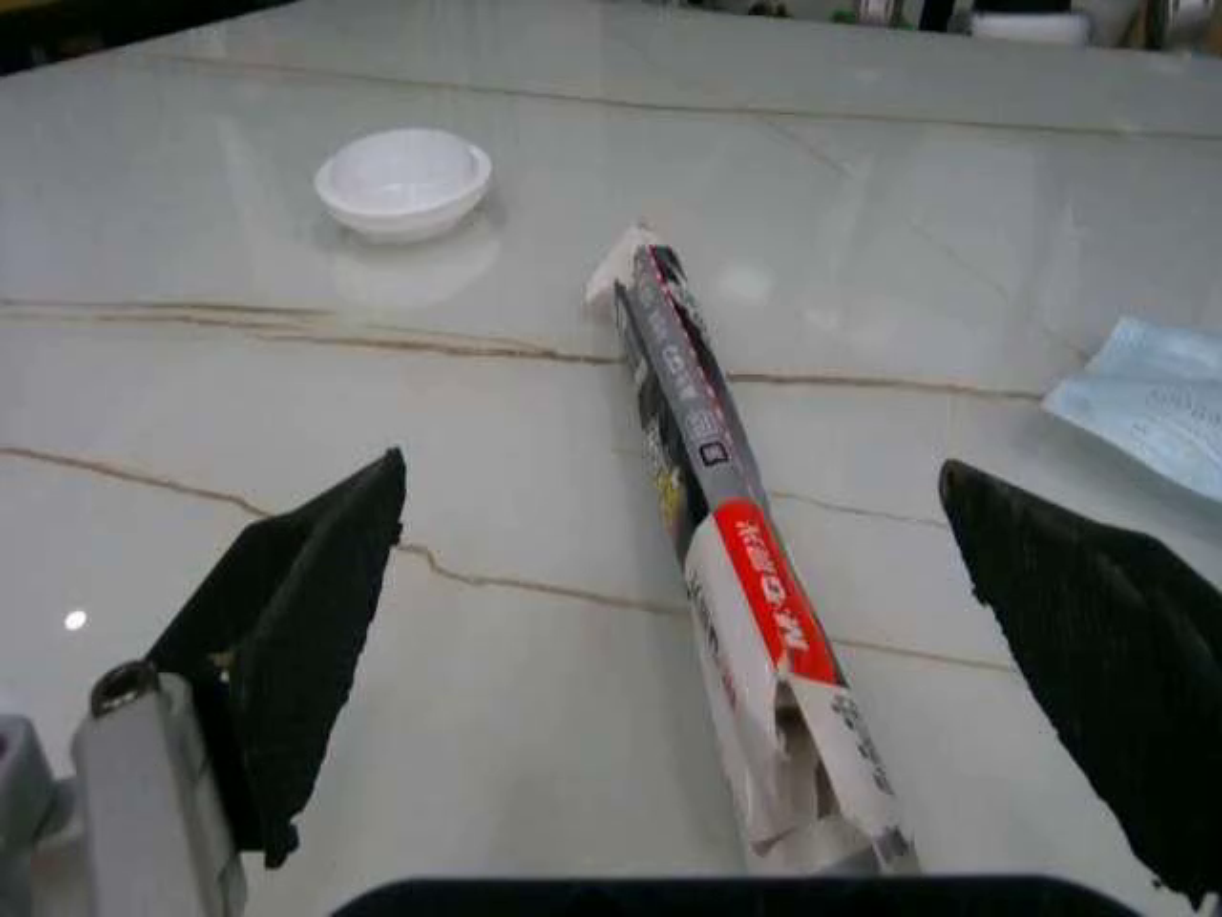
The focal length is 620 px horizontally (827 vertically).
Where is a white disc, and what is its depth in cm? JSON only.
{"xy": [405, 184], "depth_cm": 37.0}
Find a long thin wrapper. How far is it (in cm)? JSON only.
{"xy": [736, 583], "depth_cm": 13.8}
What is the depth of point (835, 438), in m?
0.220
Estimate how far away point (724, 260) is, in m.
0.309
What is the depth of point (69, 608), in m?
0.178
